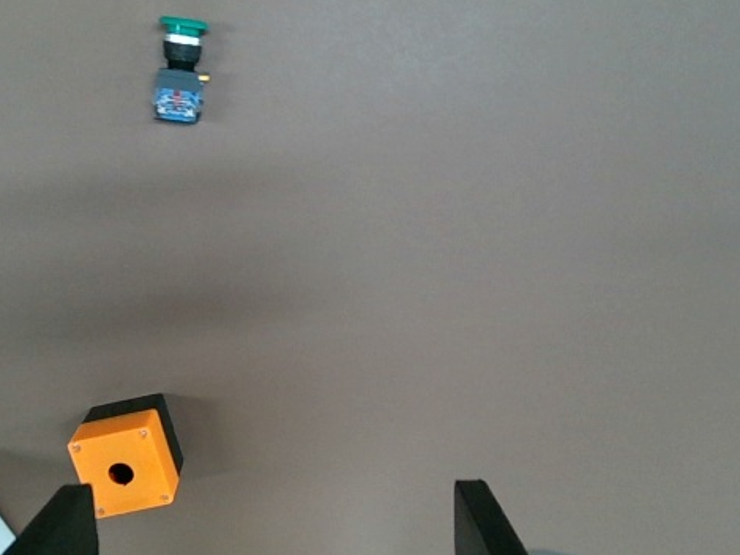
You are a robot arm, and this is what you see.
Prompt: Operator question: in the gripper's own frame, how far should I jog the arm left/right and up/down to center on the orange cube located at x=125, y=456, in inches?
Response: The gripper should go 5.8 inches left and 5.5 inches down.

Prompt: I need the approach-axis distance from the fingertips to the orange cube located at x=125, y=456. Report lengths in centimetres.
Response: The orange cube located at x=125, y=456: 34.1 centimetres.

